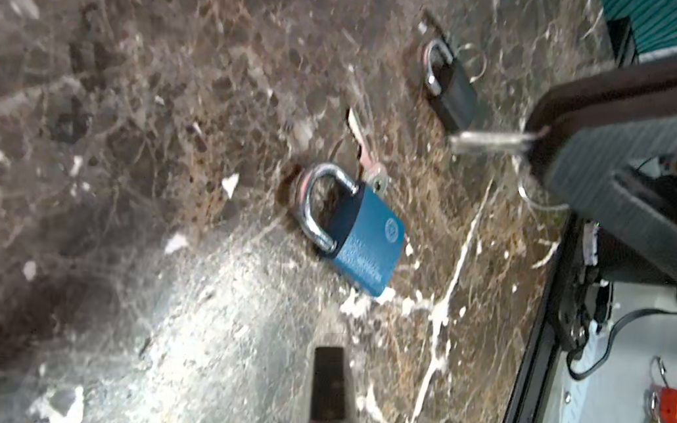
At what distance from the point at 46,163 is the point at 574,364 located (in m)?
0.416

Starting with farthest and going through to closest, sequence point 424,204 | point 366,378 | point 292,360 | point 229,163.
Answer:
1. point 424,204
2. point 366,378
3. point 292,360
4. point 229,163

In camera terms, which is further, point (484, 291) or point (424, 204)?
point (484, 291)

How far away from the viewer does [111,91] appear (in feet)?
0.430

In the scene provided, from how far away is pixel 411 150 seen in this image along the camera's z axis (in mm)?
238

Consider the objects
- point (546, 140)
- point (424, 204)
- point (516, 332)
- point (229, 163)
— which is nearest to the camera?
point (546, 140)

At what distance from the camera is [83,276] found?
0.125m

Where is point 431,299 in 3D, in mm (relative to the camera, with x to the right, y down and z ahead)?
(52, 46, 251)

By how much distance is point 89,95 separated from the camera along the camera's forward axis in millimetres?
127

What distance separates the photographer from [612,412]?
0.487m

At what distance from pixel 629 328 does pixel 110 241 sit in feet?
1.951

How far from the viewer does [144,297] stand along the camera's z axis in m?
0.137

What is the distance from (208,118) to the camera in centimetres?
15.4

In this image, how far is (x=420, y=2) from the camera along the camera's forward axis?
24.6 centimetres

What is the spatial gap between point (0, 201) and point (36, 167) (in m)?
0.012

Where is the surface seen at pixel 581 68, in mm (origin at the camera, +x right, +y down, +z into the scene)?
(236, -131, 437)

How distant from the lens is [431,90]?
24.3 cm

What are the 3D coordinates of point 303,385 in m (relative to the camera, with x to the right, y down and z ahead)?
(-0.015, 0.068, 0.183)

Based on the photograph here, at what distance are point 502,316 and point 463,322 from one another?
0.176ft

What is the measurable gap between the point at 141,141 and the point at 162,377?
0.232 feet

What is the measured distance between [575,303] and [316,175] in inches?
12.12

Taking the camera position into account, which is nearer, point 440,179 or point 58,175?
point 58,175

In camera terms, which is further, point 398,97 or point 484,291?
point 484,291
